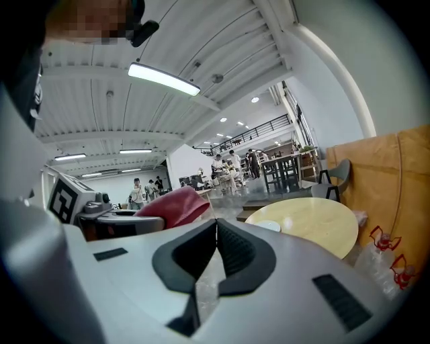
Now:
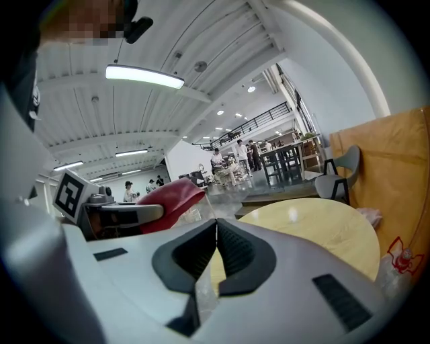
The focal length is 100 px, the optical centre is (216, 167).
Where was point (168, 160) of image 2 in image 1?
[170, 162]
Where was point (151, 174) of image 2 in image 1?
[150, 174]
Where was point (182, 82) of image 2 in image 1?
[198, 90]
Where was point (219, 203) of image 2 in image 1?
[219, 207]
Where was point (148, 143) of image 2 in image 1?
[153, 143]
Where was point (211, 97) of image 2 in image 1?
[220, 106]
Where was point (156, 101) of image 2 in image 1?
[168, 104]
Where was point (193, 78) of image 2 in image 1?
[207, 87]
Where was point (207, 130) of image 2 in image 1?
[208, 135]
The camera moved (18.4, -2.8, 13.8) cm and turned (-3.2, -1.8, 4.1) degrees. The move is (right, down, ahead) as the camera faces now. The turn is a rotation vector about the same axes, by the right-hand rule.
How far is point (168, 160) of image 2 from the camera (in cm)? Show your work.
In image 1: (170, 162)
Lens distortion: small
With the camera's turn undone = (170, 162) rotated by (3.2, 1.8, -4.1) degrees = (173, 160)
Shift in x = 173 − 168 = 5 px, too small to triangulate
Depth by eye ≈ 445.0 cm
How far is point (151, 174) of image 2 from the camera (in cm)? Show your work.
In image 1: (150, 174)
Lens distortion: too large to triangulate
Depth by eye ≈ 482.2 cm
